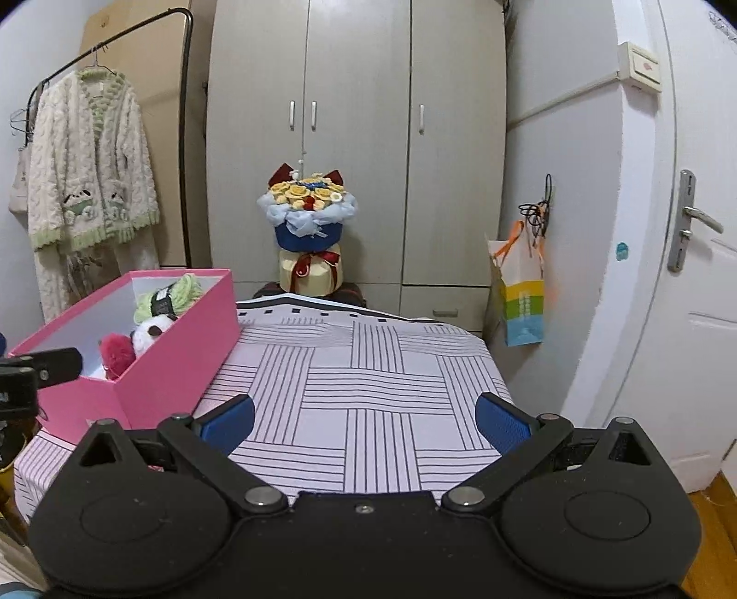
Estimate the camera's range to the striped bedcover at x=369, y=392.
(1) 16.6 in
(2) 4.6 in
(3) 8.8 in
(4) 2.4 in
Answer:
1
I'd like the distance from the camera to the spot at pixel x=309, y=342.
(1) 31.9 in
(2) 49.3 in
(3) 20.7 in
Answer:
3
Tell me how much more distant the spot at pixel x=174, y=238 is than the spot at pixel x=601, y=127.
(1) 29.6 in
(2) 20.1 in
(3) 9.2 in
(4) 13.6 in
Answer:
1
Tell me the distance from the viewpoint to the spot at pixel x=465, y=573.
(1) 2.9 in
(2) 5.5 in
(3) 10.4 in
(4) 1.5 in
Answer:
4
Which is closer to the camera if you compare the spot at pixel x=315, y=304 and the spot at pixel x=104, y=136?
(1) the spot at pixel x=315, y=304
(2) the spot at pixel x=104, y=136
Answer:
1
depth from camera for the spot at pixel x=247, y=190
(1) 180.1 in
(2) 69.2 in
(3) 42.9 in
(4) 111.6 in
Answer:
3
